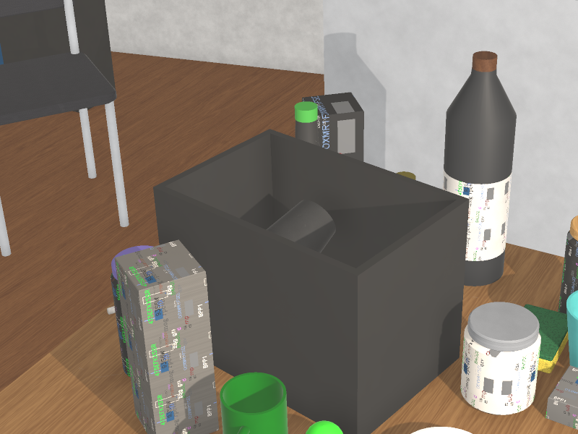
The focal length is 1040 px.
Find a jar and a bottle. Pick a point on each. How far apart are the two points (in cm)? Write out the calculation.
Jar: at (501, 358), depth ≈ 112.2 cm
Bottle: at (482, 166), depth ≈ 130.5 cm
Offset in the image plane ≈ 21.7 cm
Depth offset = 130.5 - 112.2 = 18.3 cm
Total distance = √(offset in the image plane² + depth offset²) = √(21.7² + 18.3²) = 28.4 cm
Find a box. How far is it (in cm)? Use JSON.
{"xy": [168, 339], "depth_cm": 107.2}
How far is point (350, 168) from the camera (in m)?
1.25
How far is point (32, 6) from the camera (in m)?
3.29
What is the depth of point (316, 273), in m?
1.06
